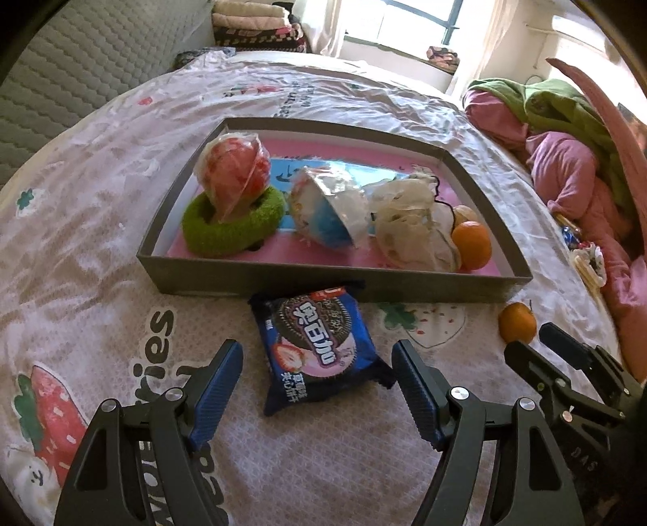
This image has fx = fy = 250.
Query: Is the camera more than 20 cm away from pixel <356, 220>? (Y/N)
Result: N.
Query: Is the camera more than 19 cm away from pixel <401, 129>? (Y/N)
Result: Y.
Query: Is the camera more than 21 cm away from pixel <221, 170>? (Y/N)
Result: N.
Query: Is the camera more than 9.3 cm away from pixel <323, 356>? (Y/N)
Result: Y.
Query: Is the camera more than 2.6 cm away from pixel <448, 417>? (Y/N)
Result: Y.
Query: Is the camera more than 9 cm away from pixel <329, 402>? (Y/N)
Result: Y.
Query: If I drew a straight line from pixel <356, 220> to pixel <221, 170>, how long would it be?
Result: 8.9 cm.
